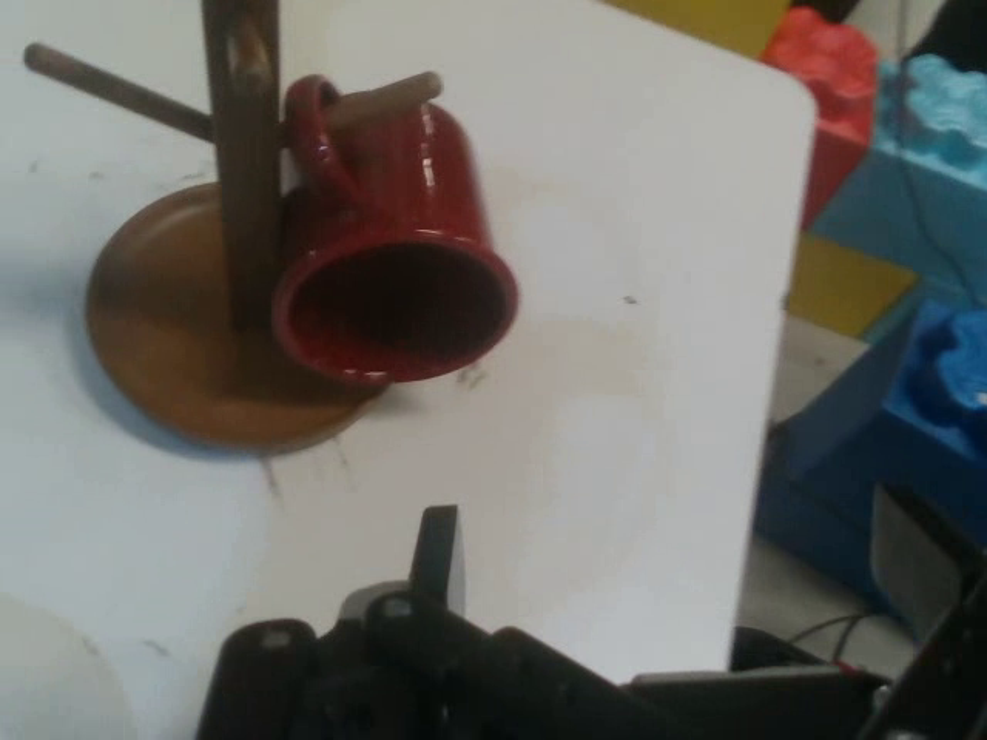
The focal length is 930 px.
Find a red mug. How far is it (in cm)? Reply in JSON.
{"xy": [395, 292], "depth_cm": 43.0}
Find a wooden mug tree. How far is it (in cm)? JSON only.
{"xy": [182, 281], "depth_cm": 43.9}
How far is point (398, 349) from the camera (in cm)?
41.3
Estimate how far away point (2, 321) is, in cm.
41.7
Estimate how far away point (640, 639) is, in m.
0.409
